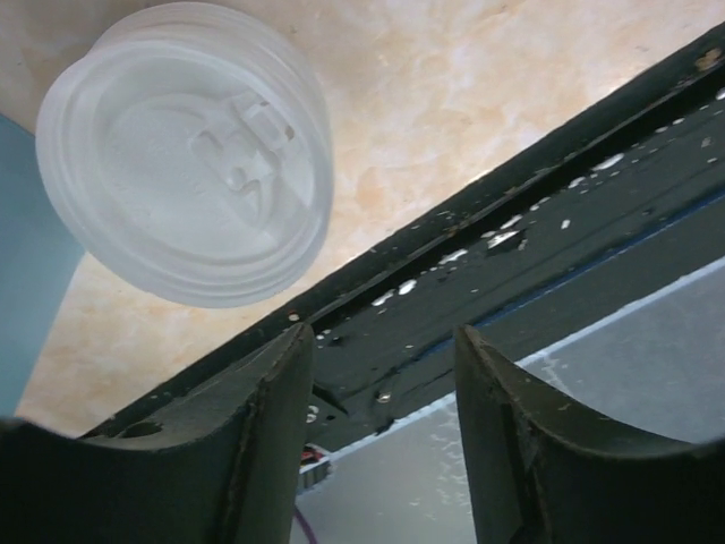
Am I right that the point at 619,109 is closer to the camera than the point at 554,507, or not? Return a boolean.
false

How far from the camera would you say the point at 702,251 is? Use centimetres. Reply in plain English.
The camera sees the point at 702,251 at a depth of 28.7 centimeters.

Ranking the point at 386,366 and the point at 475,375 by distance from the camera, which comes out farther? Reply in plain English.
Between the point at 386,366 and the point at 475,375, the greater distance from the camera belongs to the point at 386,366.

